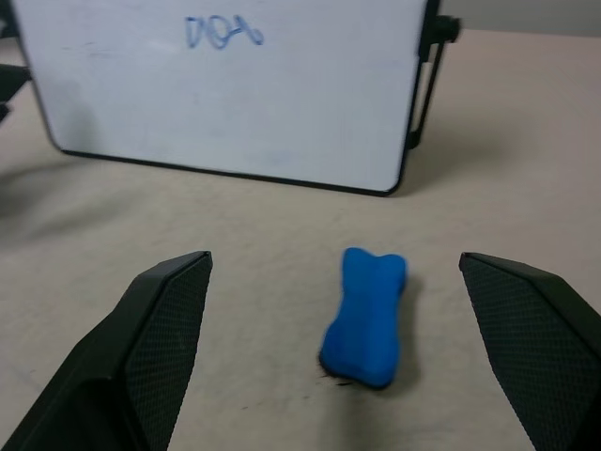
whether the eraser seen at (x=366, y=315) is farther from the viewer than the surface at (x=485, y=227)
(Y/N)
N.
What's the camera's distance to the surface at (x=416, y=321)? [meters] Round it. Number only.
0.18
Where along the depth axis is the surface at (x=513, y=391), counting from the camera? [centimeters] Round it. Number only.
8
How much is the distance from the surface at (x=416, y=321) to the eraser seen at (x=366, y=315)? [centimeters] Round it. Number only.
3
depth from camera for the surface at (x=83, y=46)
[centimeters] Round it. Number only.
26
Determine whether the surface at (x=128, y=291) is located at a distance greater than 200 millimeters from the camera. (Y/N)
N.
